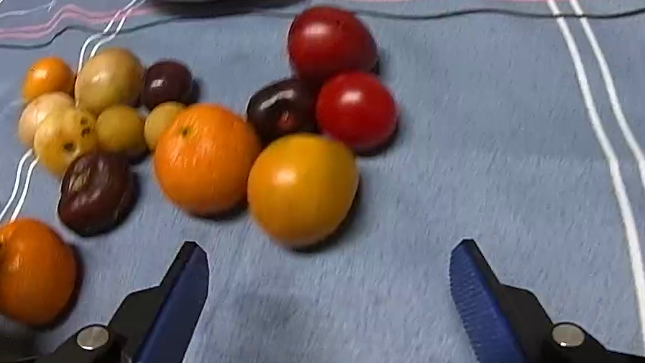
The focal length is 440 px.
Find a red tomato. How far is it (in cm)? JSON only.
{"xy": [355, 105], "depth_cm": 16.9}
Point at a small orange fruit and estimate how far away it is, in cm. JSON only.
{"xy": [203, 157], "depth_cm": 15.9}
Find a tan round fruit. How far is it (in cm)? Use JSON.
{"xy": [111, 76], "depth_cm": 22.3}
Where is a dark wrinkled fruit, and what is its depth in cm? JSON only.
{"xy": [99, 186], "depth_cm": 17.5}
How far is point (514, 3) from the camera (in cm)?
22.3
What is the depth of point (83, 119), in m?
0.20
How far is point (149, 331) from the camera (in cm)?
7.7
